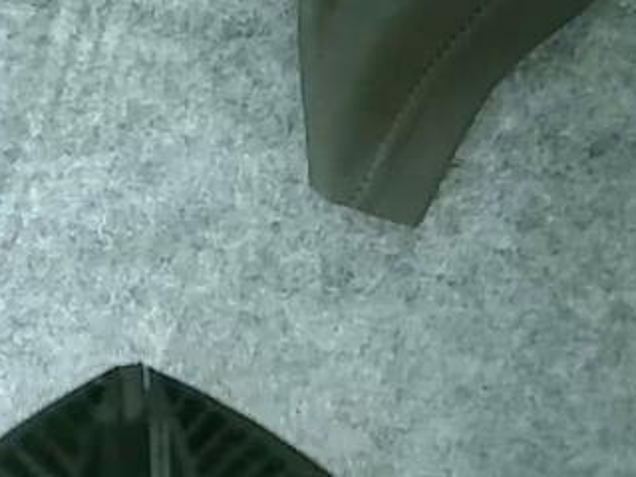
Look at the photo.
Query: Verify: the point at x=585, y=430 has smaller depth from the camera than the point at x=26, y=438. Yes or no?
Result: no
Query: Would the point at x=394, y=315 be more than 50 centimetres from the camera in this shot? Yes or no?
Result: no
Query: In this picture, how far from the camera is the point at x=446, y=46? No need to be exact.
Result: Around 20 centimetres.
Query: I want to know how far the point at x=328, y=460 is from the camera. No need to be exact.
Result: Roughly 24 centimetres from the viewpoint.
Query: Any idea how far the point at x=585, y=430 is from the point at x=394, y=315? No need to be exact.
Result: My estimate is 6 centimetres.
